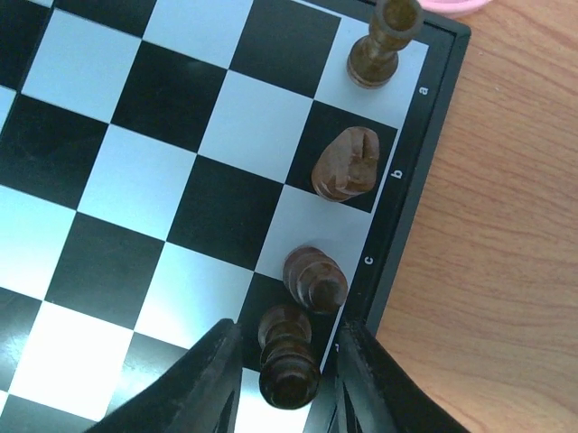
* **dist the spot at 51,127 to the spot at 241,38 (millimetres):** 72
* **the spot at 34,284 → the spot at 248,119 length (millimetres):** 91
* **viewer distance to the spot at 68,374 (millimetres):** 116
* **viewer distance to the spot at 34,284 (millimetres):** 116
